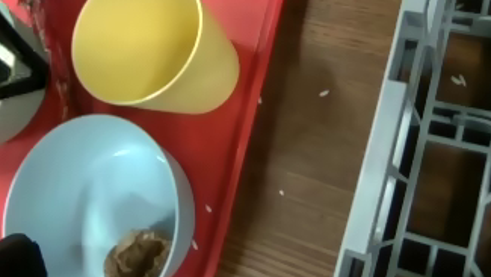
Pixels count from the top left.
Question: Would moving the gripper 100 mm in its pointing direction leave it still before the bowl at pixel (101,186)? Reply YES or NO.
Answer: YES

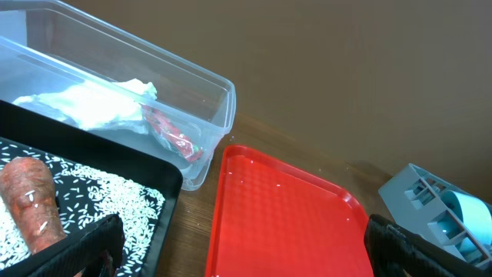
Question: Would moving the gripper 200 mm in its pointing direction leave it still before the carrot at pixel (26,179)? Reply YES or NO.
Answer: NO

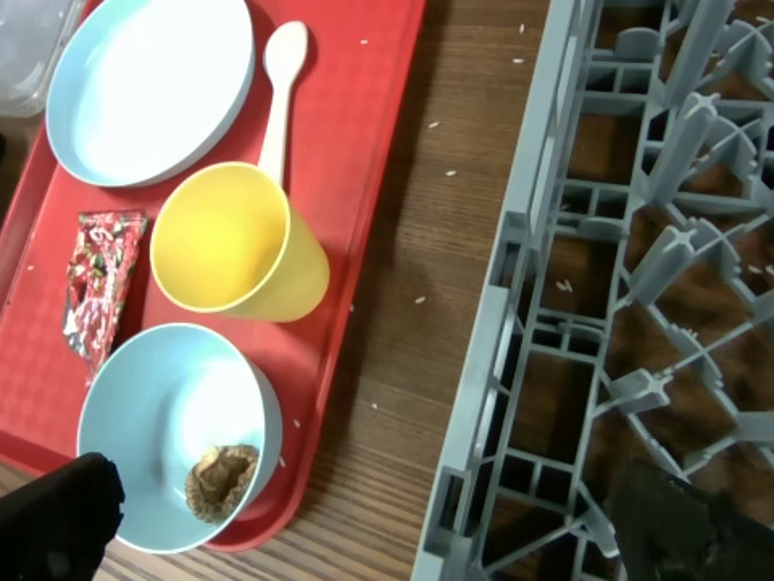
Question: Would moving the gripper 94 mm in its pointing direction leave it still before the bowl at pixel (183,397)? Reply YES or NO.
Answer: YES

